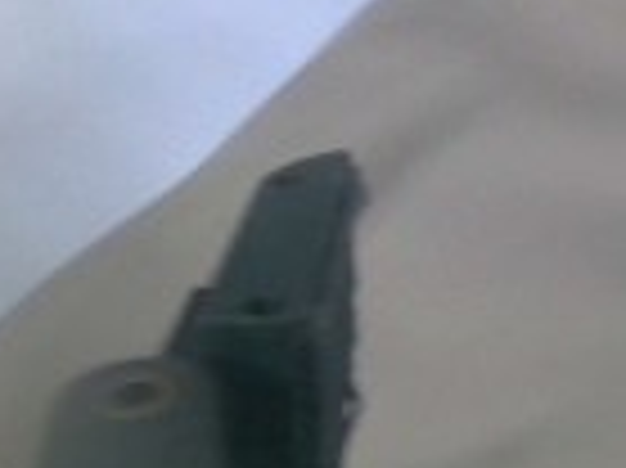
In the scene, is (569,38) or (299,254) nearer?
(299,254)

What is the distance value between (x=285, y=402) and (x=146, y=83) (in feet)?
0.763

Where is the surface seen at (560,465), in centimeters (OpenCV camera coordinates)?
(5.1, 4.7, 19.9)

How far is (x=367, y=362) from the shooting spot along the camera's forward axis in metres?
0.223

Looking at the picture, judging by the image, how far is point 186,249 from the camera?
0.832 feet

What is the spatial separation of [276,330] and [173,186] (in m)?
0.198

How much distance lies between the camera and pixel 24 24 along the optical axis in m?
0.325

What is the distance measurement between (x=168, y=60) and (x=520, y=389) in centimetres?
15.1

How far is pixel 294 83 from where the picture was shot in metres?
0.280

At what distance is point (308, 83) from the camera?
0.278 meters

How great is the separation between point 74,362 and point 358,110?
9.7 cm

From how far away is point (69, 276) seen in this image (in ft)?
0.846

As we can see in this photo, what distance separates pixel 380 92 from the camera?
26.7 centimetres

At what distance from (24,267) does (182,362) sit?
0.651 ft

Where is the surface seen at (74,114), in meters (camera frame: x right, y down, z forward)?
(-0.068, -0.035, 0.294)

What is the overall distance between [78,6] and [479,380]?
0.190 metres

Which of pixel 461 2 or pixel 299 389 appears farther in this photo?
pixel 461 2

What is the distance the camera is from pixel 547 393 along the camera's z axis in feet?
0.682

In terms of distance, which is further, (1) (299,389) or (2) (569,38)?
(2) (569,38)

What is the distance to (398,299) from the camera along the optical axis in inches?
9.06

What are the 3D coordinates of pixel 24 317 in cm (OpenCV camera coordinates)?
(-7.0, 2.0, 25.4)
